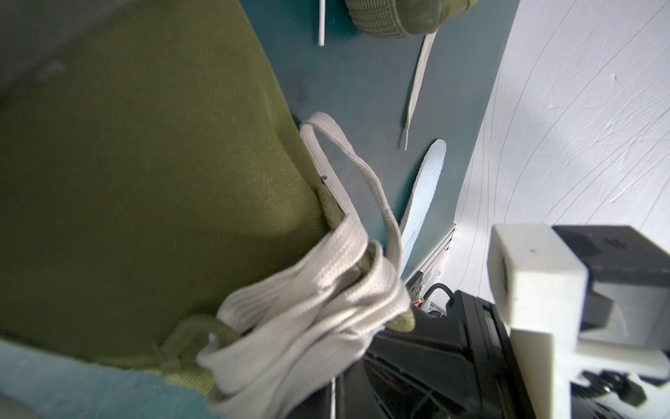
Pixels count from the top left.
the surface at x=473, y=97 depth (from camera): 369 mm.
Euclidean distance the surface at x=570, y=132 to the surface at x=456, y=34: 351 mm.
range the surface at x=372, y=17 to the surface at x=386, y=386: 197 mm.
